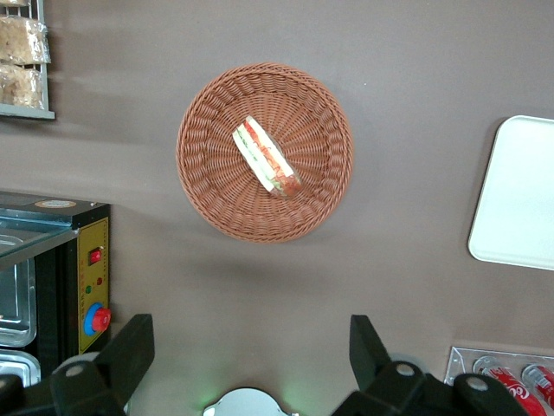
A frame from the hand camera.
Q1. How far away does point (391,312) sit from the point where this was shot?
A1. 662 mm

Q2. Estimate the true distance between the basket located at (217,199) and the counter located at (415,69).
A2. 411 mm

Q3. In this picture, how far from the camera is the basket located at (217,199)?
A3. 605 mm

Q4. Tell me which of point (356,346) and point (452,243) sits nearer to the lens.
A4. Point (356,346)

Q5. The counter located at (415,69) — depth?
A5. 572 mm

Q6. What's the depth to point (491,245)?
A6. 627 mm

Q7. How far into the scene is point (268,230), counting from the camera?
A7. 592 mm

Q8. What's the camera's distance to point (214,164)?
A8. 601 mm

